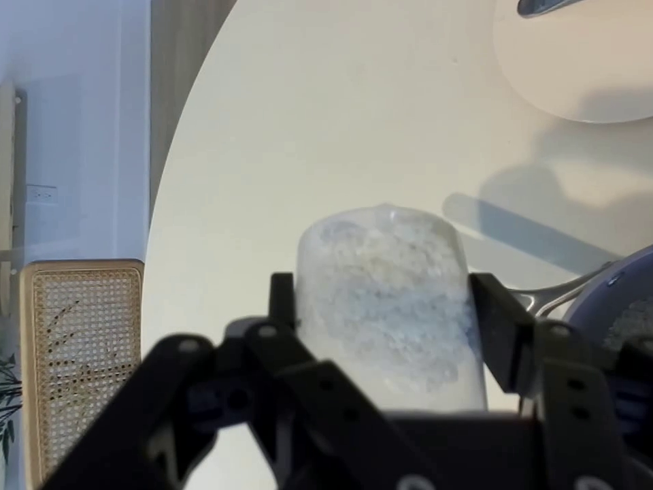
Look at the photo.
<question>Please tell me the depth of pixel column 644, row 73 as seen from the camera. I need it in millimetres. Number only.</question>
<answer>382</answer>
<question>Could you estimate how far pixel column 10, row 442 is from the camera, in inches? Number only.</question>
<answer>62.3</answer>
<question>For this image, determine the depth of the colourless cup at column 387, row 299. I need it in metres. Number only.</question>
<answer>0.156</answer>
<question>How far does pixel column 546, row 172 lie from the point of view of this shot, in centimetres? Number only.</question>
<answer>43.6</answer>
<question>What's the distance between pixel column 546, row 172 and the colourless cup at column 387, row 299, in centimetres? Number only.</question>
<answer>33.4</answer>
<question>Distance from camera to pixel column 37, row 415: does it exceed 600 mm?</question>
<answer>Yes.</answer>
